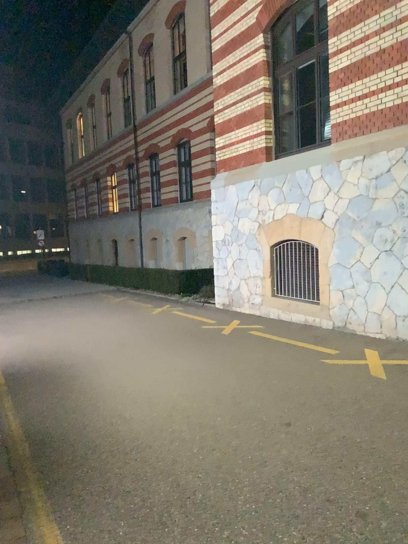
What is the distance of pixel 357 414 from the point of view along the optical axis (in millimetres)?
3885

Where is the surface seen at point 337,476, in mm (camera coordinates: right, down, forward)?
(881, 1372, 2951)

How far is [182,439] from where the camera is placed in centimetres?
367

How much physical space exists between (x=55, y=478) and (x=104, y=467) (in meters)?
0.34

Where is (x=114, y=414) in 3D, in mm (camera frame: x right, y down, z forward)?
(-839, 1409, 4289)

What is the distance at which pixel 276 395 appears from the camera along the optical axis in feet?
14.7

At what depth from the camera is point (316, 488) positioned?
2.82 meters

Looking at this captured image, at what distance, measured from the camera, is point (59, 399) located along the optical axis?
4.72 metres

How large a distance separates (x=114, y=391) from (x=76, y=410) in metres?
0.57

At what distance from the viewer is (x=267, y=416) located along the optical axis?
13.1 ft

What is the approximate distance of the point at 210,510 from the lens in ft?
8.86

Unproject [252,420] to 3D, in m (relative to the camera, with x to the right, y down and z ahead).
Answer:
(0.43, 1.35, 3.94)

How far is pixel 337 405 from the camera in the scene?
4.10m

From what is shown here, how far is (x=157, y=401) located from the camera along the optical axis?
4.57 meters
